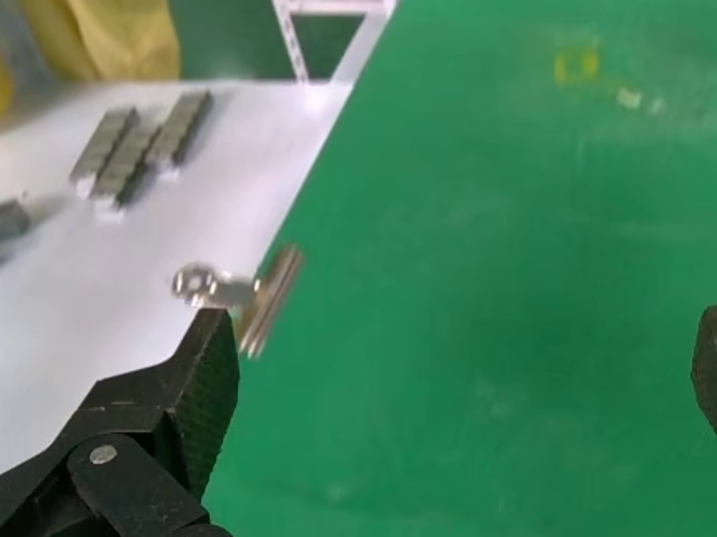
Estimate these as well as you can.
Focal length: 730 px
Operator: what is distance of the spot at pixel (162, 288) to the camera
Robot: 57.5 cm.
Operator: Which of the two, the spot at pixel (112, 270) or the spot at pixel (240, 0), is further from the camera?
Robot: The spot at pixel (240, 0).
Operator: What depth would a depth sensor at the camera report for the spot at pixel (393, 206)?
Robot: 42.9 cm.
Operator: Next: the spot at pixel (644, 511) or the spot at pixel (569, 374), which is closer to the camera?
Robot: The spot at pixel (644, 511).
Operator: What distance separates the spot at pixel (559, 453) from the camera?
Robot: 29.9 cm.
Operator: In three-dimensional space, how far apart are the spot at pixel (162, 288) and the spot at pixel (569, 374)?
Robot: 35.4 cm.
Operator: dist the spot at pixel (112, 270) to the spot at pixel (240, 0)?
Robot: 191.8 cm.
